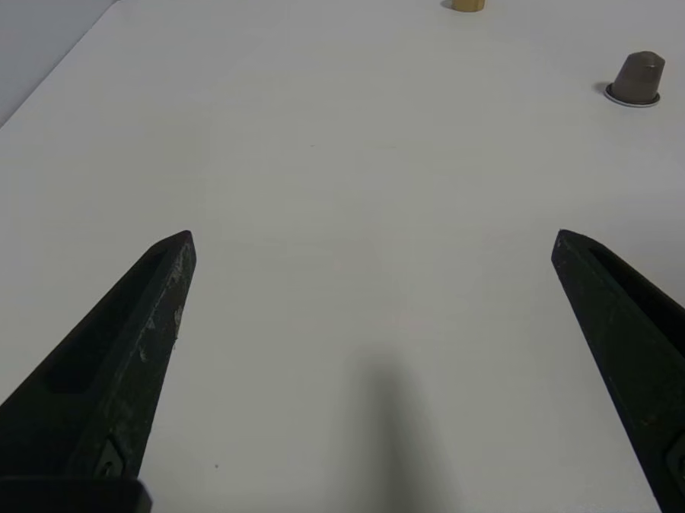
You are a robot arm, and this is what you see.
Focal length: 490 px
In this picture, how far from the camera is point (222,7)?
Approx. 20.0 in.
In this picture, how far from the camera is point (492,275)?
Approx. 9.4 in.
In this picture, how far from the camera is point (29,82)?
Approx. 15.3 in.
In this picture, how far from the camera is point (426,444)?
Approx. 7.3 in.
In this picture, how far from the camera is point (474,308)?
Approx. 8.9 in.
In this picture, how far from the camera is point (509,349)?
Approx. 8.3 in.
